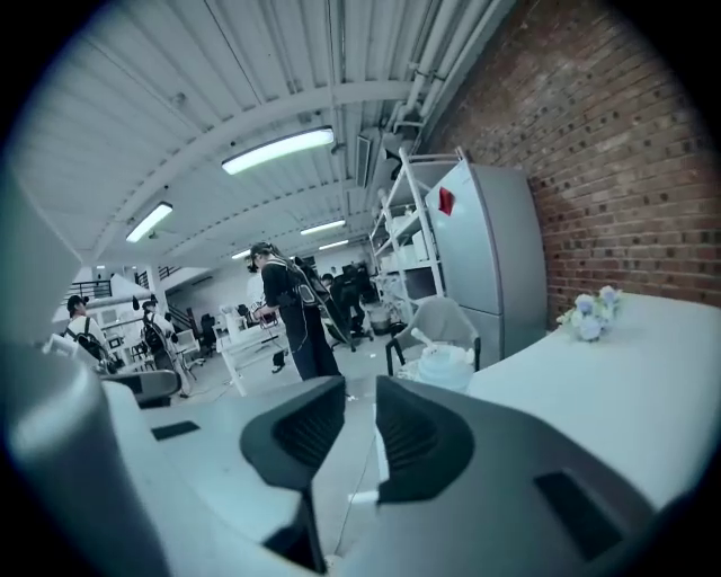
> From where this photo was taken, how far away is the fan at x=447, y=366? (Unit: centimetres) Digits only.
24.4
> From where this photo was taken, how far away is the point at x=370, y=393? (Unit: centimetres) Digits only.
142.9
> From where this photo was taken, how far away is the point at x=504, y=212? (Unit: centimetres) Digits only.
72.5
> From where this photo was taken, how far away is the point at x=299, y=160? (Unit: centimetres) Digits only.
208.0
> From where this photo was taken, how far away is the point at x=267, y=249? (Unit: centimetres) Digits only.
129.7
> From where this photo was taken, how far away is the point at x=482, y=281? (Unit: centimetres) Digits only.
84.6
